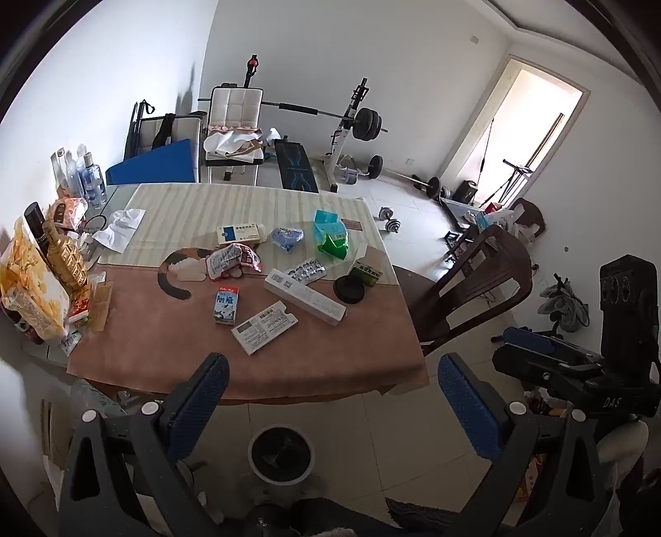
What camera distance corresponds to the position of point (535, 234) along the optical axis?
1.766m

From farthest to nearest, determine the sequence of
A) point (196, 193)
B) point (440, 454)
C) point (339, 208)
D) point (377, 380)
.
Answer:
point (440, 454), point (339, 208), point (196, 193), point (377, 380)

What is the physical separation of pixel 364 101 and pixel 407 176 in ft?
3.808

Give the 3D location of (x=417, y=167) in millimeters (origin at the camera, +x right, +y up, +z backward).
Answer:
(1069, 1393, -2787)

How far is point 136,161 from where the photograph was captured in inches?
28.01

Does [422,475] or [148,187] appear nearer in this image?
[148,187]

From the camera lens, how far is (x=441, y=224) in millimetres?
2553

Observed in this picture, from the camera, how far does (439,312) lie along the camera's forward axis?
123.2 cm

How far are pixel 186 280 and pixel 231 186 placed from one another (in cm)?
39.4

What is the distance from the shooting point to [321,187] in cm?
225.5

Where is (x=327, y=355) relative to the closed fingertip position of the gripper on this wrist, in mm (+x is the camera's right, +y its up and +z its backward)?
(-8, -127, -398)

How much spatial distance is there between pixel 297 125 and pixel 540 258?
2.632 m

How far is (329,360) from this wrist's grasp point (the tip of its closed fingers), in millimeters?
414

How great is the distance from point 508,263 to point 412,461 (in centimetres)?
110.7

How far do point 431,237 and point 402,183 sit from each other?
3.047 feet

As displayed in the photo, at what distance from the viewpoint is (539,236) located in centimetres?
174.6

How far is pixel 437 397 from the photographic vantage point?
1.323 meters

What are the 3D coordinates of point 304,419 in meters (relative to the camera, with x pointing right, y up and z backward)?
(-0.129, -0.663, -1.074)

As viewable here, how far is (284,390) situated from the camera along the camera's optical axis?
468 mm

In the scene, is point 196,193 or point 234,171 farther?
point 234,171

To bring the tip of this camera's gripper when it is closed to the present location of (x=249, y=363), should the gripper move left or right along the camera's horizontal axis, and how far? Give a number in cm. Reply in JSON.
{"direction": "left", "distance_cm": 16.3}

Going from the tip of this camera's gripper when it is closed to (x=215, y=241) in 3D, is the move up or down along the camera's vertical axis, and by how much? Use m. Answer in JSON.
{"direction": "up", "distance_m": 0.135}

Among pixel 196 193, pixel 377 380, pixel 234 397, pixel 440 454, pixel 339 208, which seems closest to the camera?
pixel 234 397

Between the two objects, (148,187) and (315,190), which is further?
(315,190)

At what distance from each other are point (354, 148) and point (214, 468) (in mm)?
2921

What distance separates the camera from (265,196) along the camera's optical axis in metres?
0.772

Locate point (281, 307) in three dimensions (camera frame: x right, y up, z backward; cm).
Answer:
(-11.1, -6.0, -55.2)
